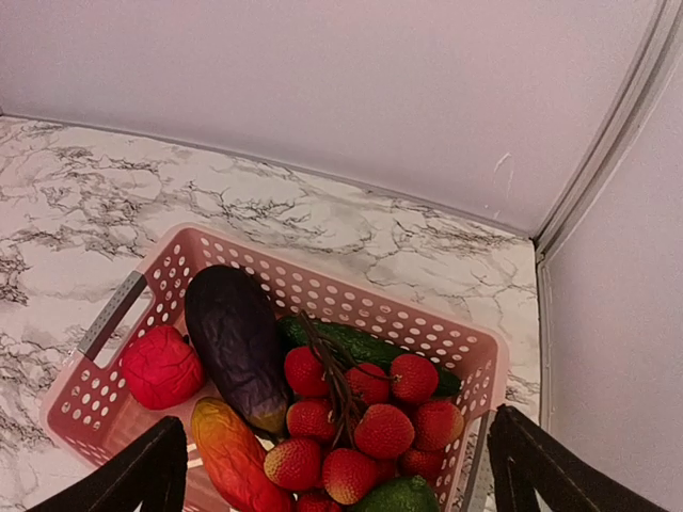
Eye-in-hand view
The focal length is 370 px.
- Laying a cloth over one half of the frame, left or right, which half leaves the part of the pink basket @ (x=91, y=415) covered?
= left
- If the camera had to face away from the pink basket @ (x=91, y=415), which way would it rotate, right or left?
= right
